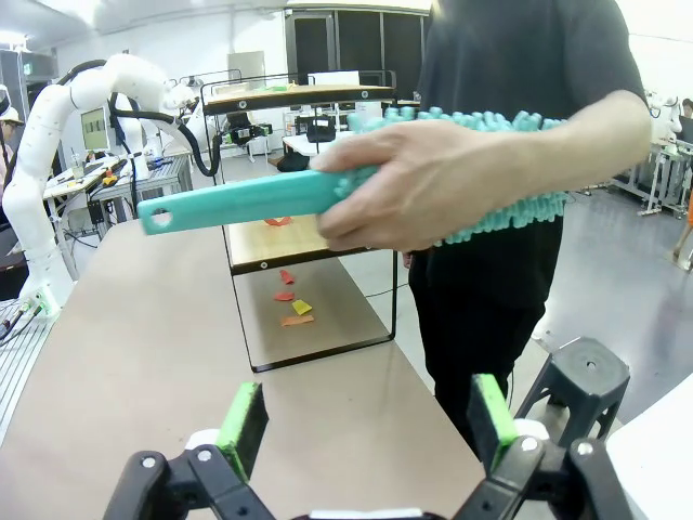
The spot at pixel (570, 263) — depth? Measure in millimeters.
2336
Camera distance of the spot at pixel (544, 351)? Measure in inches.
64.3
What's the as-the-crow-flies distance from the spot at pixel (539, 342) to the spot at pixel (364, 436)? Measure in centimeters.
158.4
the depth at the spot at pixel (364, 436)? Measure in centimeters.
40.7
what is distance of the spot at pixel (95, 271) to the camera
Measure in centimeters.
81.1
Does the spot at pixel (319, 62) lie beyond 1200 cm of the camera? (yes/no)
No
